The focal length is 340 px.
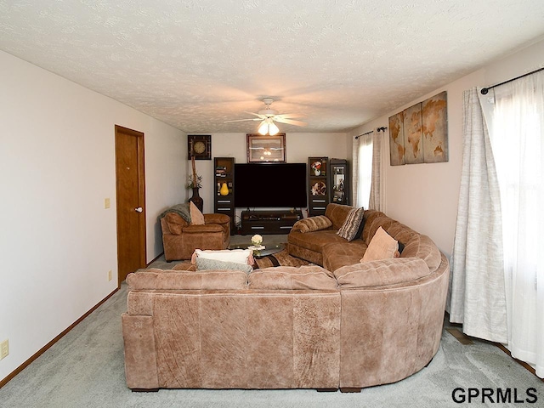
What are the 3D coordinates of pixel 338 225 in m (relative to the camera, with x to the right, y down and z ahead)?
(1.15, 0.38, 5.85)

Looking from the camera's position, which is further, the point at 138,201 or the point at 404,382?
the point at 138,201

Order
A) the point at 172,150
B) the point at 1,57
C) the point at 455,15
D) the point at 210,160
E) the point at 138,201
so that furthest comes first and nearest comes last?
1. the point at 210,160
2. the point at 172,150
3. the point at 138,201
4. the point at 1,57
5. the point at 455,15

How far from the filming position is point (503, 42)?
2.47 m

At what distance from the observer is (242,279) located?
2.28 meters

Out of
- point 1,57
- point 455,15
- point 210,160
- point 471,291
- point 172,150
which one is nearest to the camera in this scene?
point 455,15

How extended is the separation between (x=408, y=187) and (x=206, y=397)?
362 centimetres

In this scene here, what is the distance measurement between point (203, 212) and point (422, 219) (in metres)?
5.28

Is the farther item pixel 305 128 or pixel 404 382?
pixel 305 128

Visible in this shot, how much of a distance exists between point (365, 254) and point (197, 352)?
2102 millimetres

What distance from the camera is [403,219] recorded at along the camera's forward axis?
480cm

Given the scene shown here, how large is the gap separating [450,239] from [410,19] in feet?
7.77

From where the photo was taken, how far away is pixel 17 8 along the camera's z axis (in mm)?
1896

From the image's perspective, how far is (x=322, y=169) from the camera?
7.91 meters

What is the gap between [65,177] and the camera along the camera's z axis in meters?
3.26

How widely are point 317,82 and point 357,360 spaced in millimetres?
2614

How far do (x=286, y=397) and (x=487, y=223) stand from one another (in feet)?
7.17

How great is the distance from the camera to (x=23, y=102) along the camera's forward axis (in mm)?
2695

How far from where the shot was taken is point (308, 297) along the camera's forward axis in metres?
2.20

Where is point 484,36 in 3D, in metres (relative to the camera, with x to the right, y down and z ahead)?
(1.46, -1.16, 2.33)

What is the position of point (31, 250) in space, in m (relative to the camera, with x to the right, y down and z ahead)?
(-1.97, 0.38, 2.77)

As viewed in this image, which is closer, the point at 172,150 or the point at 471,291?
the point at 471,291

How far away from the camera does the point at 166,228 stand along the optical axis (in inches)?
222
